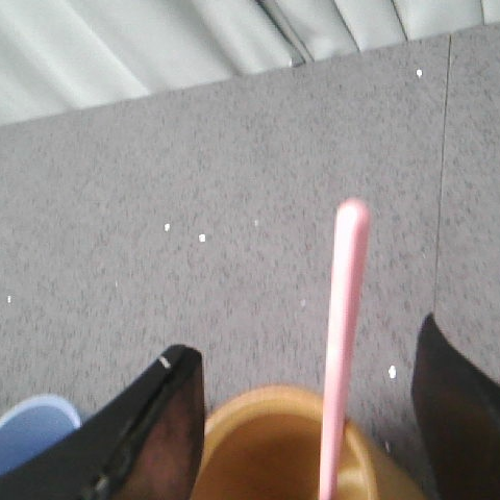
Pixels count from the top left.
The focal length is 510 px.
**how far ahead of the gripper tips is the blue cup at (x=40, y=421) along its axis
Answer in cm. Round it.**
14

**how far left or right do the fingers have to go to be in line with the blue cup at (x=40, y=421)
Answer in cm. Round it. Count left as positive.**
15

